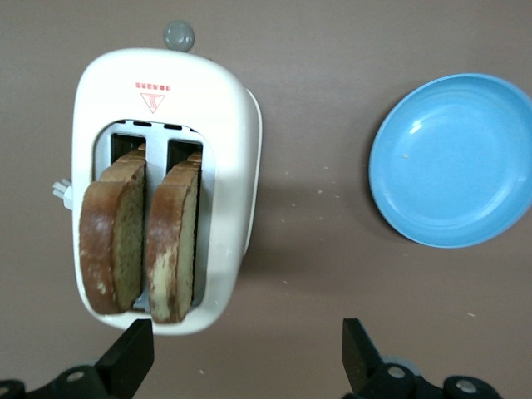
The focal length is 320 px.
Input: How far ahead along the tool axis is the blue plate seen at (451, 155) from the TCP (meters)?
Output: 0.227 m
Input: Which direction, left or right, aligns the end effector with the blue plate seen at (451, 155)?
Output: right
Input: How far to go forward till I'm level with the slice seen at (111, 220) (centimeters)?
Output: 2.8 cm
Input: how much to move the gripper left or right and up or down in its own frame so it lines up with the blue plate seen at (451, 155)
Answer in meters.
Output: 0.227 m right, then 0.099 m up
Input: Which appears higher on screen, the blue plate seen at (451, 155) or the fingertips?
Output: the blue plate seen at (451, 155)
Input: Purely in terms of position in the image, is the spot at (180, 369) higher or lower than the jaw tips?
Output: lower
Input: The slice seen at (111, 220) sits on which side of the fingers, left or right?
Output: left
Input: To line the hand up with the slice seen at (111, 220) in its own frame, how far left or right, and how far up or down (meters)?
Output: 0.082 m left, then 0.050 m up
